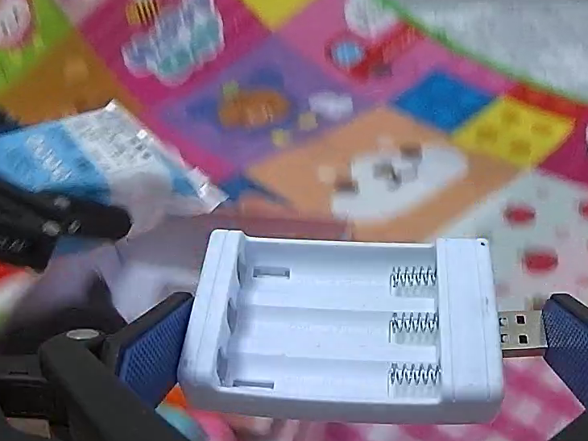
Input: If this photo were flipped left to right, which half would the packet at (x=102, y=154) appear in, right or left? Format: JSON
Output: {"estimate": "right"}
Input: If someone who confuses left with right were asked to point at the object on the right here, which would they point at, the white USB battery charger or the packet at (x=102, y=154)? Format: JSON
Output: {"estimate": "the packet"}
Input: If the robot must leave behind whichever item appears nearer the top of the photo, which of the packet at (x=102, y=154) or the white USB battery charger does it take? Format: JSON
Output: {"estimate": "the white USB battery charger"}
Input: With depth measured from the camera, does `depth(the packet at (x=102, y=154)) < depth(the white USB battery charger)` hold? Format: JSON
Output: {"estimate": "no"}
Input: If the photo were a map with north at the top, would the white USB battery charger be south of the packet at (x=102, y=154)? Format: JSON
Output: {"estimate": "yes"}
